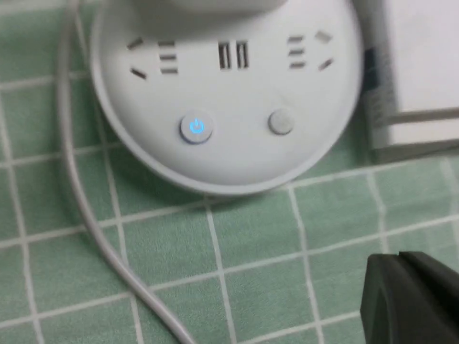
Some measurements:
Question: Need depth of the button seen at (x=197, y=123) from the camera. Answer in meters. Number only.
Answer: 0.206

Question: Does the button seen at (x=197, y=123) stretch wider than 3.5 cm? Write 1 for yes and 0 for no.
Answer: 0

